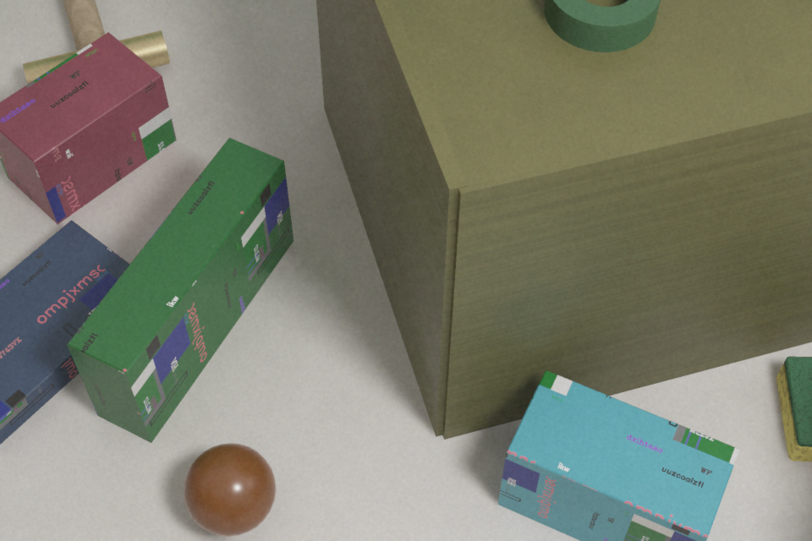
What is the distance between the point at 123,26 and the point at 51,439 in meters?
0.376

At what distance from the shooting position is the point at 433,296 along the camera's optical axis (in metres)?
0.721

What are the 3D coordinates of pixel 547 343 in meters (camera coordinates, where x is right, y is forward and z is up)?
(0.086, 0.764, -0.044)

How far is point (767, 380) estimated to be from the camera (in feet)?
2.816

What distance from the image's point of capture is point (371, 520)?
80.1 centimetres

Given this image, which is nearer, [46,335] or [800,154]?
[800,154]

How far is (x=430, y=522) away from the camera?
31.50 inches

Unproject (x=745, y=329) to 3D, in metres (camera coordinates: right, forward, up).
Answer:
(0.222, 0.828, -0.038)

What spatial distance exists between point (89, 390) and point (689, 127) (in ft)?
1.359

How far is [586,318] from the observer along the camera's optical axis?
752 mm

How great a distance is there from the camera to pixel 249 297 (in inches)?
34.88

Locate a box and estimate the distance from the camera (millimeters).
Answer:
(185, 290), 784 millimeters

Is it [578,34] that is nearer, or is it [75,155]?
[578,34]

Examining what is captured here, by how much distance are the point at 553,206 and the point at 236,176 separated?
0.269 m

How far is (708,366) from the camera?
33.80 inches

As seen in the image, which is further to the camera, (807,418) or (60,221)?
(60,221)

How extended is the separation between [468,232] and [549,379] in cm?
16.5

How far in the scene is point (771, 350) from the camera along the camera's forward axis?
86.7 cm
